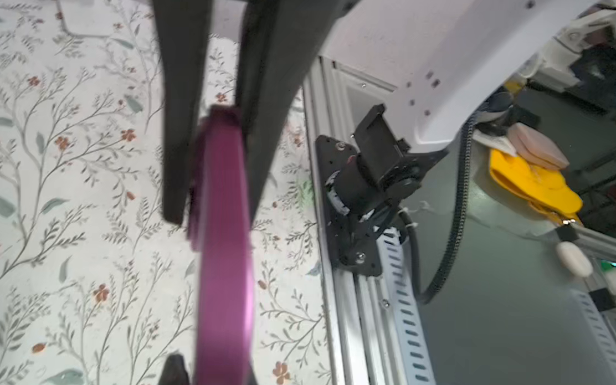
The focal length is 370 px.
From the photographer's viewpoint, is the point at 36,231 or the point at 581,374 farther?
the point at 581,374

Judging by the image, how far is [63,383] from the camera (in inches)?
10.40

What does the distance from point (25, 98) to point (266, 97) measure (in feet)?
1.36

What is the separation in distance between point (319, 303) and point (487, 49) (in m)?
0.28

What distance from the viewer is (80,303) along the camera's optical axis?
29.5cm

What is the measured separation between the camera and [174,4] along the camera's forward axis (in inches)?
2.72

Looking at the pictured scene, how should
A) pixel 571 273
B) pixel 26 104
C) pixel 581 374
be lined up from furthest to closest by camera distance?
1. pixel 571 273
2. pixel 581 374
3. pixel 26 104

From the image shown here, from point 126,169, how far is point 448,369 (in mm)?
427

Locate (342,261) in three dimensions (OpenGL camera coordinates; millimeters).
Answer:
(33, -76, -476)

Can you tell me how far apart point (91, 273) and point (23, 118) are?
182 millimetres

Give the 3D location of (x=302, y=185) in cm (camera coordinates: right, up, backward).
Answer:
(-1.3, 0.9, -52.2)

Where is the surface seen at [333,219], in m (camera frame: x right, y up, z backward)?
(0.025, -0.031, -0.505)

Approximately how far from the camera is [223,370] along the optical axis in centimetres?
5.5

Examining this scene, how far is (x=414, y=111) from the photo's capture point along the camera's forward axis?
397 millimetres

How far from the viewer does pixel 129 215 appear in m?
0.36

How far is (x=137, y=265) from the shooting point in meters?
0.34

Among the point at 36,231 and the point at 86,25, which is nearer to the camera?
the point at 36,231

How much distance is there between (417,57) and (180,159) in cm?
74.0

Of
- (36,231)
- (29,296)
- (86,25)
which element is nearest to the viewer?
(29,296)

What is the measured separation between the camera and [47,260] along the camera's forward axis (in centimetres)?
29.4

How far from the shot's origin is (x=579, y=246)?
2.573 feet

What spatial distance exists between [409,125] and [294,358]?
24.5 cm

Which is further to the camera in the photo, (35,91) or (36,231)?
(35,91)
